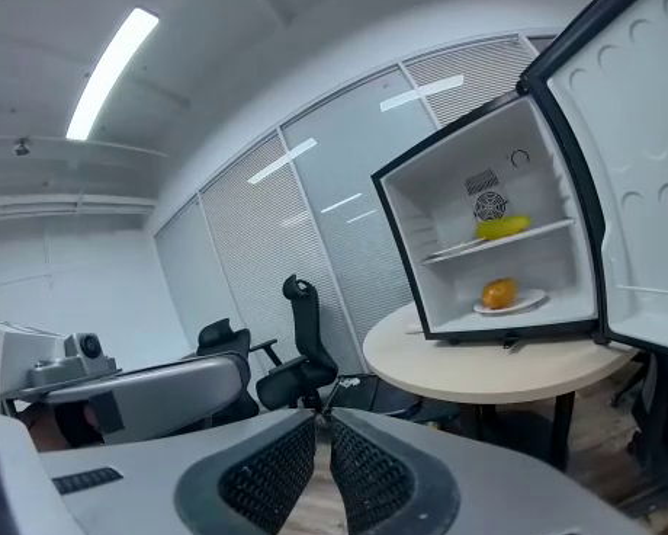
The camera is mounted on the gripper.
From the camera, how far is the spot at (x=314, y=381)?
125cm.
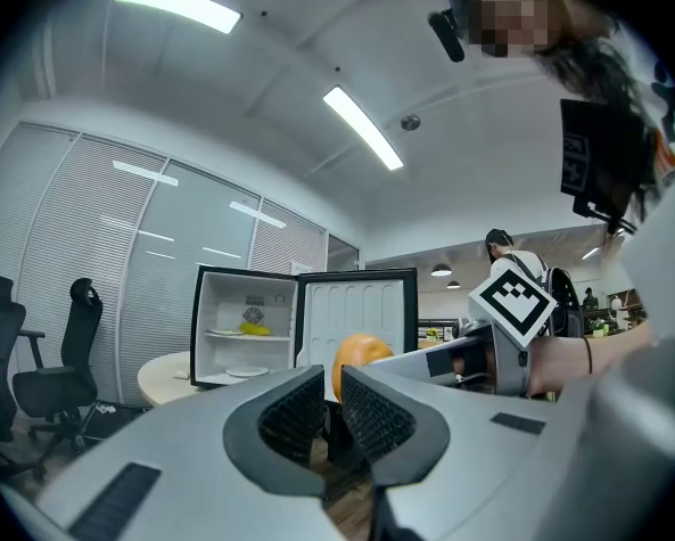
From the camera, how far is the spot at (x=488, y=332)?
11cm.
